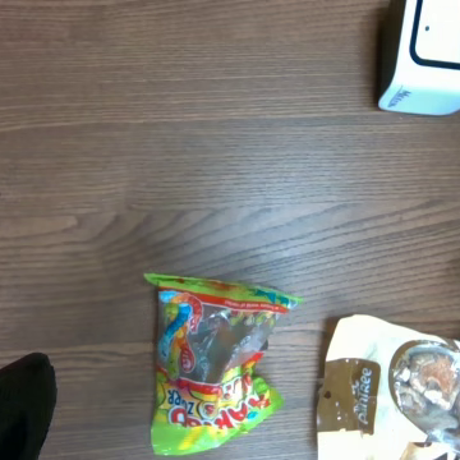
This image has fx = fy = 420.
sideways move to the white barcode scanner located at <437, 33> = right: 6 inches
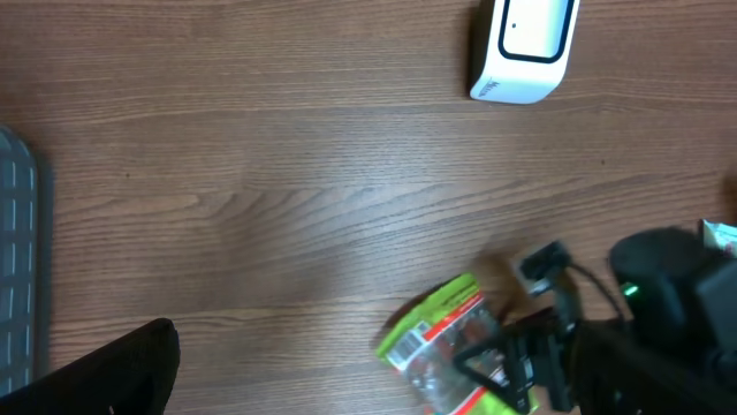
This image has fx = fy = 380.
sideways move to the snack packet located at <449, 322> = right: 3 inches
